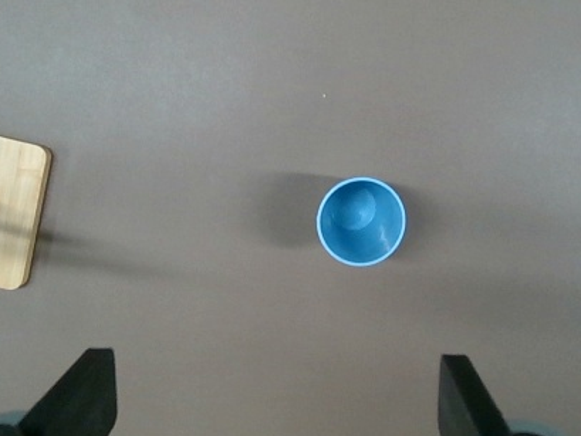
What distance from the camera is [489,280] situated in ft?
1.95

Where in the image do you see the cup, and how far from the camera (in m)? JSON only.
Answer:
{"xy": [362, 223], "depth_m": 0.586}

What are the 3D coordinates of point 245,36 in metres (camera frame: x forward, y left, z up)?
(0.571, 0.048, 0.192)

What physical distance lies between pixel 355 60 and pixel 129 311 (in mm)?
367

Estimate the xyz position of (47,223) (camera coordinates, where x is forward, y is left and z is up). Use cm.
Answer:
(61.0, 26.4, -0.5)

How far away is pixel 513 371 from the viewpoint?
608 mm

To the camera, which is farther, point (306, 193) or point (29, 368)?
point (29, 368)

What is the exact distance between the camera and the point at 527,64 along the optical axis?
561 mm

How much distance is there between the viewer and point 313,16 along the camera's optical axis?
0.56 meters

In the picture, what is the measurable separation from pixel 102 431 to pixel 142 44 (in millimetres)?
500

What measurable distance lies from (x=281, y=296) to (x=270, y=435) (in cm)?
15.9

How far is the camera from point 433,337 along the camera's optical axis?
1.990ft

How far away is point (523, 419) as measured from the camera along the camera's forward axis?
2.016 ft

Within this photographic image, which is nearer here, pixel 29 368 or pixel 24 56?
pixel 24 56

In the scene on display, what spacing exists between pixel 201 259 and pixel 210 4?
272 mm

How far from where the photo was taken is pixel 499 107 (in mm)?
569

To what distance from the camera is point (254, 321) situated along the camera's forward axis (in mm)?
614
